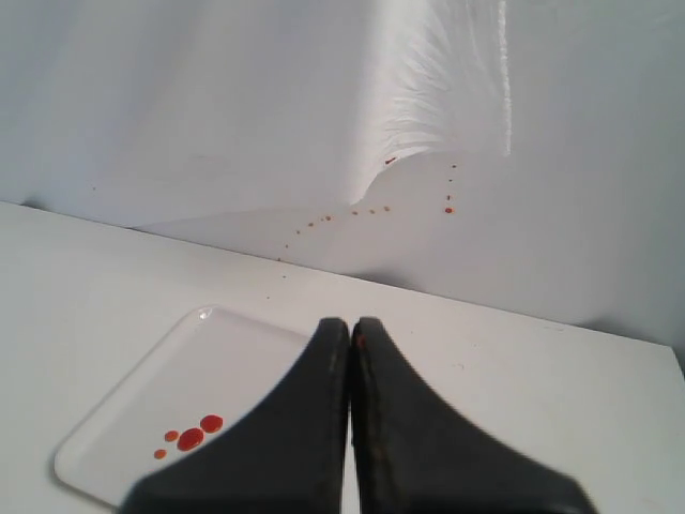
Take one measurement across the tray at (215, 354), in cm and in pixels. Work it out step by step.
Real span ≈ 26.5 cm
Edges: (87, 494), (259, 322)
Span in pixels = sqrt((259 - 87)^2 + (494 - 322)^2) = 243 px
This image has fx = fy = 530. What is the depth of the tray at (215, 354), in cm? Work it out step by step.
Depth = focal length * real span / span in pixels = 530 * 26.5 / 243 = 57.8 cm
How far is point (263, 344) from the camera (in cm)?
65.2
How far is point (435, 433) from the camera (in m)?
0.070
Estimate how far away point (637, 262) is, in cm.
67.3
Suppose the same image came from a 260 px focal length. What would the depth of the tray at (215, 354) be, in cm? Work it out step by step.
Depth = focal length * real span / span in pixels = 260 * 26.5 / 243 = 28.4 cm
